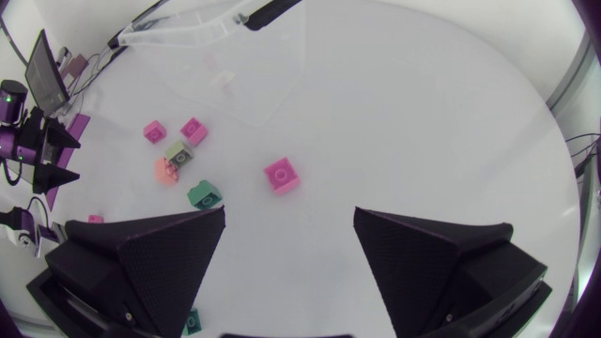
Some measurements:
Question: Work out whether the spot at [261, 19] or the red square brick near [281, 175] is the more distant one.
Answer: the red square brick near [281, 175]

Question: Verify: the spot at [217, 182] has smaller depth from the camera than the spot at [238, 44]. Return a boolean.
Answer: false

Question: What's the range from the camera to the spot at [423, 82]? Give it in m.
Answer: 0.300 m

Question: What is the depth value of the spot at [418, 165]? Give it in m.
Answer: 0.239 m

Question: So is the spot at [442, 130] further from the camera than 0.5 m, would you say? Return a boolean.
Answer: false

